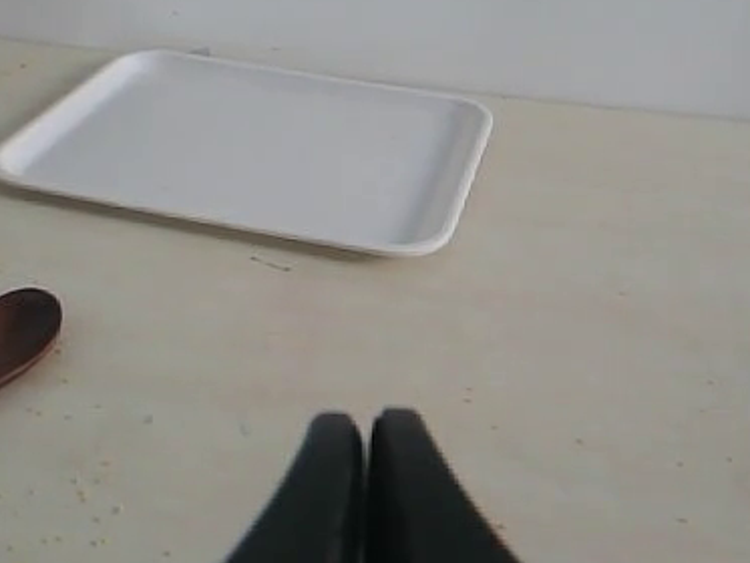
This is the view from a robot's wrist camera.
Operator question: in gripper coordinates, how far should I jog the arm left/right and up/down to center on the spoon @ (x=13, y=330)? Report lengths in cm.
The in-plane displacement from the gripper axis to the spoon @ (x=13, y=330) amounts to 14.9 cm to the left and 12.0 cm down.
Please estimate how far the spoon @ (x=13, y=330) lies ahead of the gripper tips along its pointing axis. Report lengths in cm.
Roughly 27.8 cm ahead of the tips.
